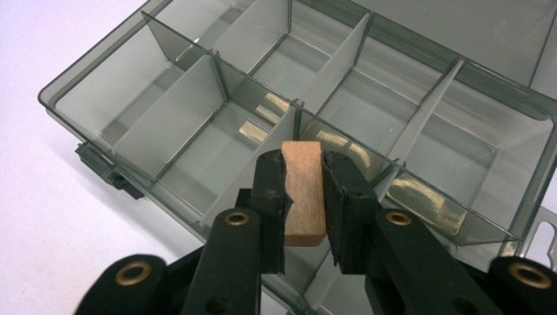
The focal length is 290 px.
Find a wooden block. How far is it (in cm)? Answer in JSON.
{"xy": [304, 229], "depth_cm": 8.8}
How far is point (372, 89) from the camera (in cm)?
16.9
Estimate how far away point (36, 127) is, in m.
0.17
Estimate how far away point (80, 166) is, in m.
0.16
